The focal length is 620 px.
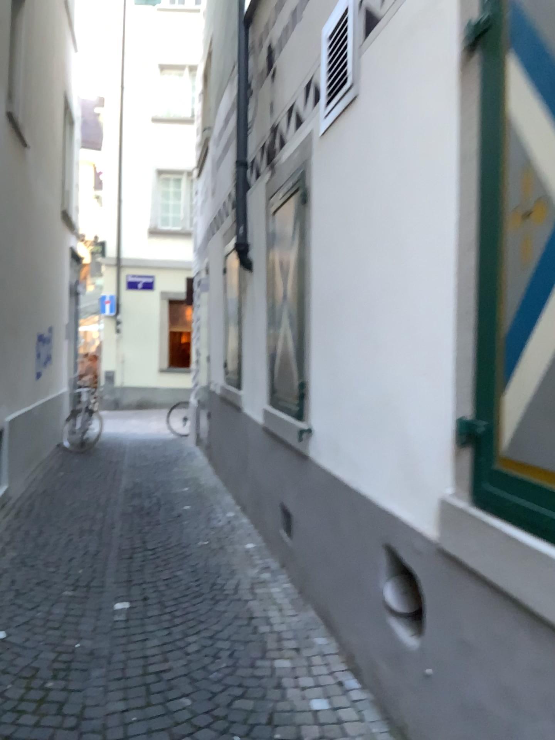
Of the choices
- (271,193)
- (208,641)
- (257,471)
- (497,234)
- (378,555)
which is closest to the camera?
(497,234)

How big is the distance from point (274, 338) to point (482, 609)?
2.92 meters

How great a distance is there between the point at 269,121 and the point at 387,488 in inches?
123

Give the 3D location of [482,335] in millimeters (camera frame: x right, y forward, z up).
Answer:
(579, 1738, 75)

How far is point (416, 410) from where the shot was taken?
2154 mm

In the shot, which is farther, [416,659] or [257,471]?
[257,471]

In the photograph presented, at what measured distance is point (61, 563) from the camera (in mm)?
3996

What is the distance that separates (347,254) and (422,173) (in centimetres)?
82

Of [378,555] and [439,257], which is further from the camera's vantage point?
[378,555]

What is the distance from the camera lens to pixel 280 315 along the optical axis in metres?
4.25

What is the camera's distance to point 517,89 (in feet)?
5.08

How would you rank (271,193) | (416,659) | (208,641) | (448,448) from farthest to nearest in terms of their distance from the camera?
(271,193)
(208,641)
(416,659)
(448,448)

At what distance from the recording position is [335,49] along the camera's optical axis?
10.0 ft

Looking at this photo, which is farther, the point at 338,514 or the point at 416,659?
the point at 338,514

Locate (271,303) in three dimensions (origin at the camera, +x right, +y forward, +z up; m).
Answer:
(-0.03, 4.50, 0.42)

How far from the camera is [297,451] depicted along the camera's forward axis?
376cm

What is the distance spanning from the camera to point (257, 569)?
3.93 meters

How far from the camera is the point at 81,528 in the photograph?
4.73 m

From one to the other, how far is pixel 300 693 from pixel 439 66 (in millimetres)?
2373

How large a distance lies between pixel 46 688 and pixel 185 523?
7.95ft

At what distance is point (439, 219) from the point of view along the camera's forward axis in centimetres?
198

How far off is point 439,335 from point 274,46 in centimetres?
321

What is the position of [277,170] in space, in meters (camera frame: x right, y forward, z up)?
(0.01, 4.24, 1.31)
